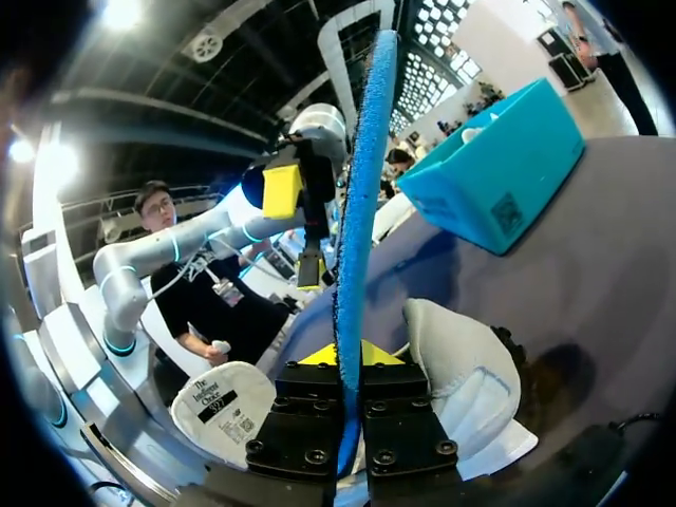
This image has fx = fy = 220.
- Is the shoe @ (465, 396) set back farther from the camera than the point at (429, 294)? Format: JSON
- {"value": false}
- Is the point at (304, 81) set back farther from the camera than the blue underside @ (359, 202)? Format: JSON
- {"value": true}
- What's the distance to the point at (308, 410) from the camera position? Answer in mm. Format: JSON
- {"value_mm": 65}
